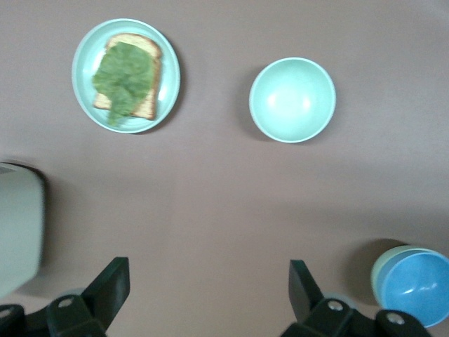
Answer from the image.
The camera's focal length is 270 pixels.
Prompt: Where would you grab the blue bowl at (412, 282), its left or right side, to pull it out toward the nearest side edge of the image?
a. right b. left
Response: a. right

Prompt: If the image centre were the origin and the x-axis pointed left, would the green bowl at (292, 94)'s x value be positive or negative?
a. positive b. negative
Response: b. negative

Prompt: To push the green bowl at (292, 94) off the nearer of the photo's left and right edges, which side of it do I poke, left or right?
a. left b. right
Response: a. left

